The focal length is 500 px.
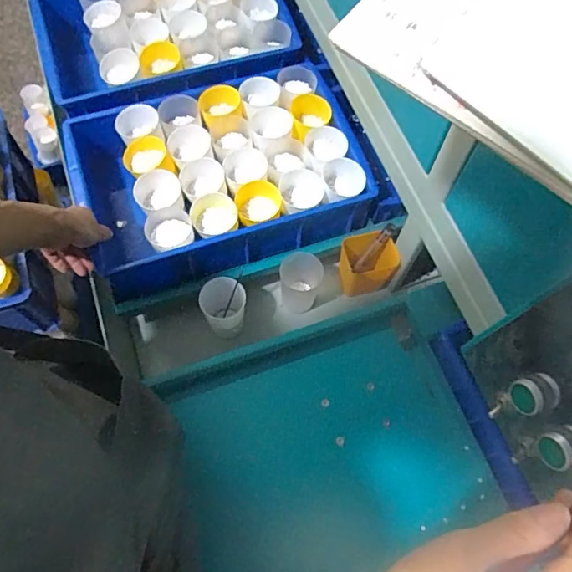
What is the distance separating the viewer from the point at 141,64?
0.781 m

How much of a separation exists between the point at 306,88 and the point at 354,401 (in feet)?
1.567

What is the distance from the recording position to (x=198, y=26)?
0.798 m

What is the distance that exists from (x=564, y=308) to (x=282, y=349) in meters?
0.396

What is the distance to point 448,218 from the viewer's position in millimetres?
566

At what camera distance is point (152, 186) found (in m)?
0.691

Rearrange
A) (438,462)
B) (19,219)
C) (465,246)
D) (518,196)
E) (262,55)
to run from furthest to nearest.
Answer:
(262,55) > (438,462) > (465,246) > (19,219) > (518,196)

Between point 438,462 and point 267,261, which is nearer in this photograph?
point 438,462

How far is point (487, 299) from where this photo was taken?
1.779 ft

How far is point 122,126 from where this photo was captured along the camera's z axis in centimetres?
72.8

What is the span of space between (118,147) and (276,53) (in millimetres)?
293

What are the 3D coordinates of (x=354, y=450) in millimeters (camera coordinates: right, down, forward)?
(90, 217, 658)

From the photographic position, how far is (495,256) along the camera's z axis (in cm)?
50.9

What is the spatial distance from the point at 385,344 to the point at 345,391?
91mm

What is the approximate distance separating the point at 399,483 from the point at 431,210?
13.62 inches

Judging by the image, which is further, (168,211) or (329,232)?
(329,232)

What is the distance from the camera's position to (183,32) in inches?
31.53

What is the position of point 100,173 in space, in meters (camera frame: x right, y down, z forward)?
(-0.288, -0.175, 0.774)

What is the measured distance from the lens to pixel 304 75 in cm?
76.5

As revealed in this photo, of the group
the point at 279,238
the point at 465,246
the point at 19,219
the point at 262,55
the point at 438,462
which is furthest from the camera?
the point at 262,55

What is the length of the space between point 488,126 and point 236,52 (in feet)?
2.178

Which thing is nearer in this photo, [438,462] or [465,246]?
[465,246]

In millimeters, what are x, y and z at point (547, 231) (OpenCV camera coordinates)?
(219, -46, 418)
